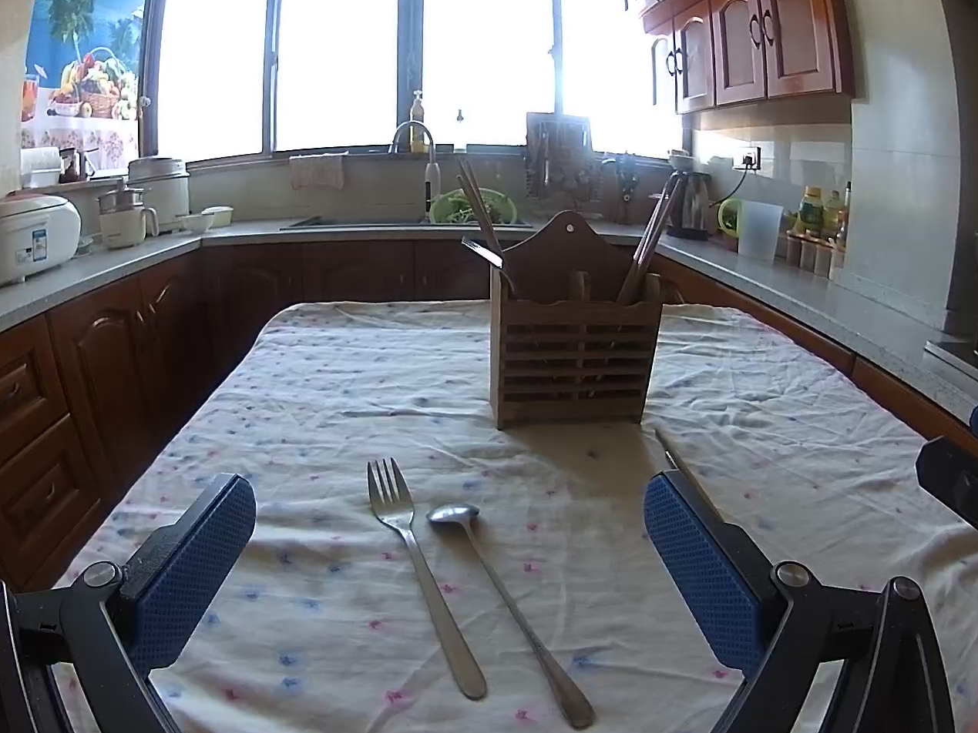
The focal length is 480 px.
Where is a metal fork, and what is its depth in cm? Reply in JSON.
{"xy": [426, 573], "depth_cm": 25.1}
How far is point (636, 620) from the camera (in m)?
0.21
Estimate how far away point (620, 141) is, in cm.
195.3
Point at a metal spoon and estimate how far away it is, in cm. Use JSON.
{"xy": [507, 604], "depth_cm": 22.9}
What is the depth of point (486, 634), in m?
0.21
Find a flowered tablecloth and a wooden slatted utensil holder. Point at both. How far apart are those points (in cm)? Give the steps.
Flowered tablecloth: at (330, 665), depth ≈ 18.6 cm
Wooden slatted utensil holder: at (576, 365), depth ≈ 39.8 cm
Gap in the image plane ≈ 21.7 cm
Depth gap = 39.8 − 18.6 = 21.2 cm
Total distance = √(gap in the image plane² + depth gap²) = √(21.7² + 21.2²) = 30.3 cm
